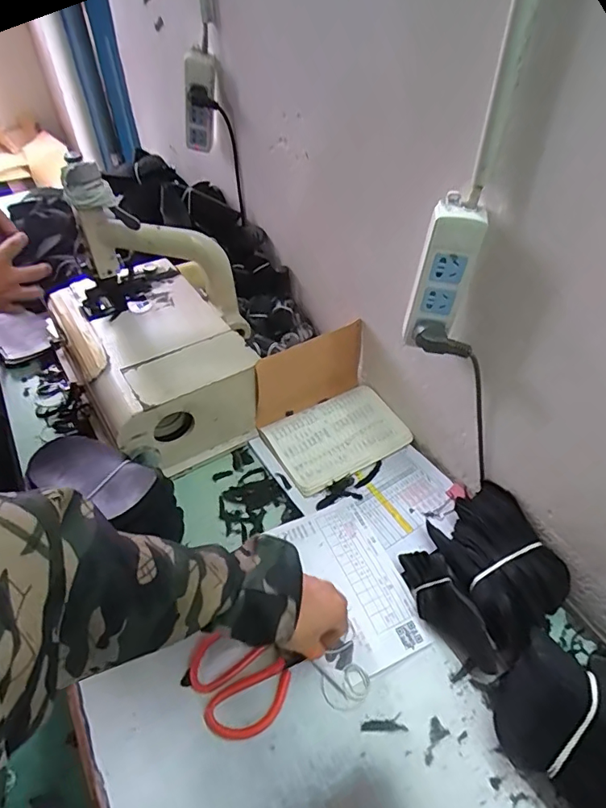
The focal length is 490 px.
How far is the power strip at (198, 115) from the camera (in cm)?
87.1
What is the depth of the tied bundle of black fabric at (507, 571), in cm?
58.9
